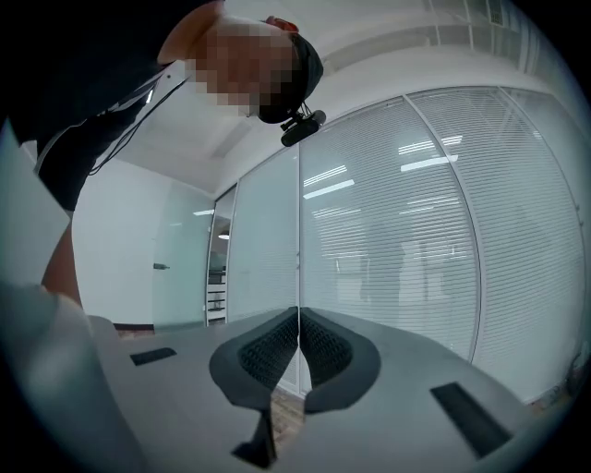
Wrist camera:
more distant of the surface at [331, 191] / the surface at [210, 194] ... the surface at [210, 194]
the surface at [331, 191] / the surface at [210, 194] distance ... 228 cm
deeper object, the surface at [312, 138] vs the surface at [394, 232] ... the surface at [312, 138]
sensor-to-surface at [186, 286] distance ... 176 cm
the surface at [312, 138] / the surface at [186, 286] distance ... 259 cm
